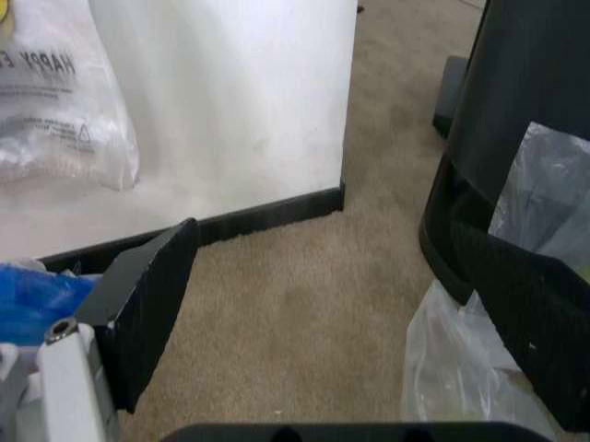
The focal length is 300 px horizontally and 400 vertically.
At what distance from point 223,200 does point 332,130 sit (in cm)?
23.9

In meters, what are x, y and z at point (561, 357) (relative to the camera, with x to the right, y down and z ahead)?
(0.066, 0.024, 0.072)

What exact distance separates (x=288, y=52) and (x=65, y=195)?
0.411 metres

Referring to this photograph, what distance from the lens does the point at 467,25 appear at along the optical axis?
1.702 metres

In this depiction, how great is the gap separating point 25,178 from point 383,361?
578 mm

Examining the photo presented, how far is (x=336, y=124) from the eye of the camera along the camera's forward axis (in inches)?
23.20

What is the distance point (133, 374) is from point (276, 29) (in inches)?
18.56

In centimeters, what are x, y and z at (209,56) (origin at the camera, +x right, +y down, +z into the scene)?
(-12.6, -19.5, 45.9)

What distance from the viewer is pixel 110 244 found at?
0.558 metres

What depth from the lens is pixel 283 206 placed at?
0.642m

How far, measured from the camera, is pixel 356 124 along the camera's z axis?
0.960 meters

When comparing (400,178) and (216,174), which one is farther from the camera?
(400,178)

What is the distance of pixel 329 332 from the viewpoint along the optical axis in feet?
1.698

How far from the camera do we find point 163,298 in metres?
0.093

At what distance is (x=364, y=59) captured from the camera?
1.321 meters

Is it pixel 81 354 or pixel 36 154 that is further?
pixel 36 154

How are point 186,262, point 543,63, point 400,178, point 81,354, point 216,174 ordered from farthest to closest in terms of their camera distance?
point 400,178 > point 216,174 > point 543,63 > point 186,262 > point 81,354

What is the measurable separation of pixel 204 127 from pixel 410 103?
32.50 inches

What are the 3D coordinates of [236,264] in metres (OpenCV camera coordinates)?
(-0.111, 0.060, 0.601)

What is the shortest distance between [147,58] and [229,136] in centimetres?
15.5

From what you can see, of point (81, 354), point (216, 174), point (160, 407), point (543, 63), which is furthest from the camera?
point (216, 174)

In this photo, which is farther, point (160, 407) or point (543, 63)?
point (160, 407)

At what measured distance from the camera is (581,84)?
1.125ft
